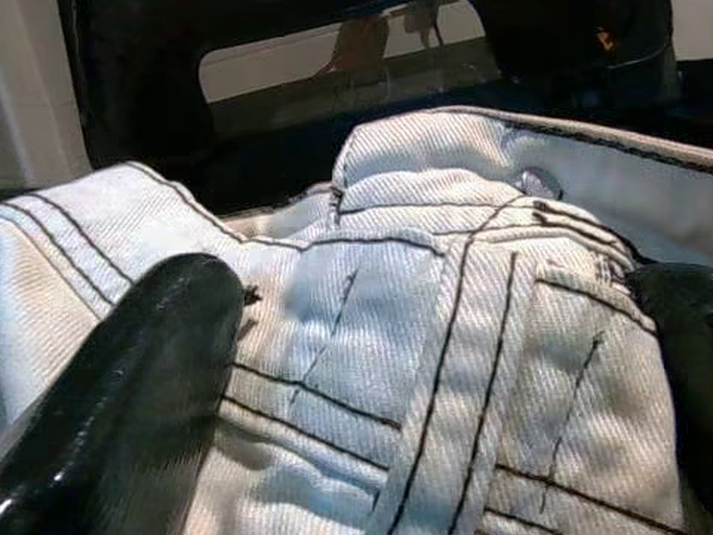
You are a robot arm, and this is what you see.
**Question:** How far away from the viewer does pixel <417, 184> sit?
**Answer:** 119 mm

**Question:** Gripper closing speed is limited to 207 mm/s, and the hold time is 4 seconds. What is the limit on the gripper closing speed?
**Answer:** 207 mm/s

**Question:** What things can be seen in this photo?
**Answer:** Pale denim with dark stitching, two shiny black gripper fingers, and a dark object with an opening behind them.

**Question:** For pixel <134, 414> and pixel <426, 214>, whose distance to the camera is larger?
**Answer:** pixel <426, 214>

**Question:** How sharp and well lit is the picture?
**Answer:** The middle is brightly lit but the image is a bit soft and grainy, with a dark area behind.

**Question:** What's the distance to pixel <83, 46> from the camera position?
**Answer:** 535 mm

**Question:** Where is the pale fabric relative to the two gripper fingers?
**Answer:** Between and behind them

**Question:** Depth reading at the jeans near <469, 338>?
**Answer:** 82 mm

